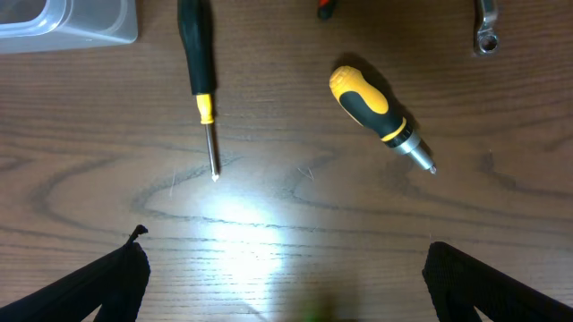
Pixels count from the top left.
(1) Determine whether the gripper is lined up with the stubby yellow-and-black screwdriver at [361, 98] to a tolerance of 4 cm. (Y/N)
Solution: N
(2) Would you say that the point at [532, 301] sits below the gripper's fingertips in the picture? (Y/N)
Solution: Y.
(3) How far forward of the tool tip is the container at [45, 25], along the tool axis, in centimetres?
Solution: Measured along the approach axis, the fingertips are short of the container at [45, 25] by 9.0 cm.
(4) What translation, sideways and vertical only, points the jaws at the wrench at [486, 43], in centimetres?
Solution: The horizontal and vertical correction to target the wrench at [486, 43] is 15.7 cm right and 6.1 cm up.
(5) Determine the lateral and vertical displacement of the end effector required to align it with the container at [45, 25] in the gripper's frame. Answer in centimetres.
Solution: The alignment correction needed for the container at [45, 25] in the end effector's frame is 12.2 cm left and 7.3 cm up.
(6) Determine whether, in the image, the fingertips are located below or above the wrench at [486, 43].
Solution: The fingertips appear below the wrench at [486, 43] in the image.
